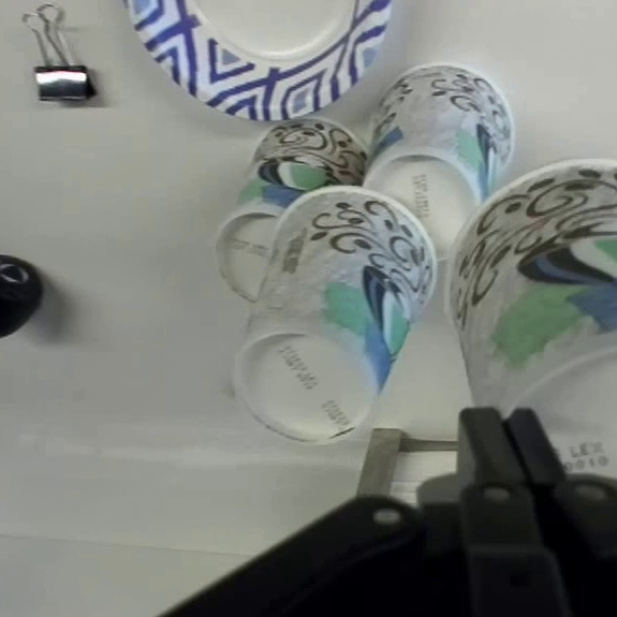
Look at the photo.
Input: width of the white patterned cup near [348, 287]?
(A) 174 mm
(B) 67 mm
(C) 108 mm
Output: (B)
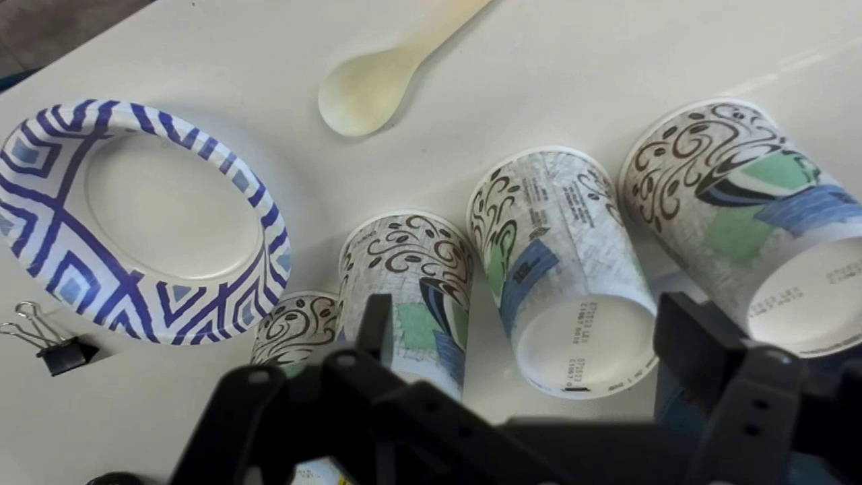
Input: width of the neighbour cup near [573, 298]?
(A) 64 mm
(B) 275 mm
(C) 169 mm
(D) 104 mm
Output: (A)
